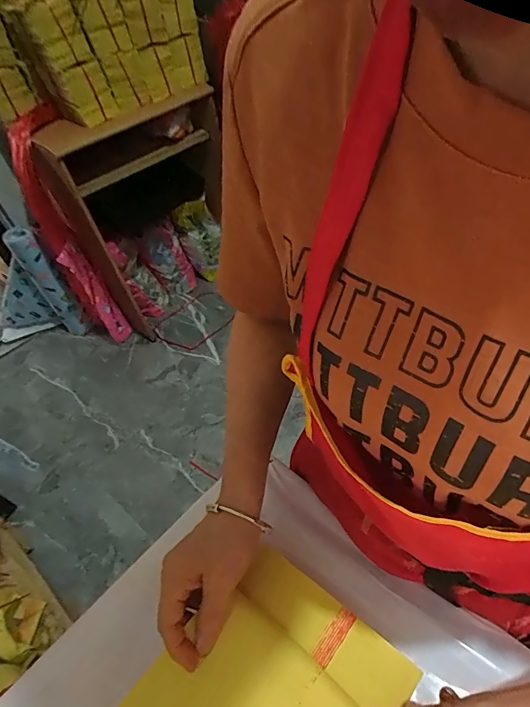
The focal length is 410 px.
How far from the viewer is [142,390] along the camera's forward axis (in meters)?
1.79

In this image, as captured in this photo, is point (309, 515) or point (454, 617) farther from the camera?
point (309, 515)

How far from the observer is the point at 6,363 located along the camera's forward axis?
2.02m

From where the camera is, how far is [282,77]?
205 mm

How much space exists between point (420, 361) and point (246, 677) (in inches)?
10.65

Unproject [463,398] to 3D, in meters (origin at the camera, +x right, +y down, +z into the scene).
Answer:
(0.081, 0.019, 0.157)

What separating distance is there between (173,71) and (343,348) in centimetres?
169.4

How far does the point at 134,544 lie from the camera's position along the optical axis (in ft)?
4.44

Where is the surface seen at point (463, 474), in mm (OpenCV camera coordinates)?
(86, 53, 164)

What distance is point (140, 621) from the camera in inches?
14.65

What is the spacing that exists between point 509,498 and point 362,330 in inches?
3.74

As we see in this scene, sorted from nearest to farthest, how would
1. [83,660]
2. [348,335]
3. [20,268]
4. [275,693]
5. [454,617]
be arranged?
[348,335], [275,693], [454,617], [83,660], [20,268]

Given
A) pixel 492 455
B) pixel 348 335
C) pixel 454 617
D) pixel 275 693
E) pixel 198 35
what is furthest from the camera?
pixel 198 35

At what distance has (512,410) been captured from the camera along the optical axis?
0.474ft

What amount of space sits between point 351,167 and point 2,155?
2.25 m

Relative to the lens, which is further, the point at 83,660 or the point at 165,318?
the point at 165,318

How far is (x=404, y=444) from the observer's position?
0.18 metres

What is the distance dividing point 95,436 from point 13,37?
131.8 cm

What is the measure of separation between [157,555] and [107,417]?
4.635 feet

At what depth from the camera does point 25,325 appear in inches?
83.19

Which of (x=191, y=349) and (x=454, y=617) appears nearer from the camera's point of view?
(x=454, y=617)

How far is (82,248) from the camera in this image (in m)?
1.73

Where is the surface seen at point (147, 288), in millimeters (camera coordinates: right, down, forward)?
(-530, -287, 2038)
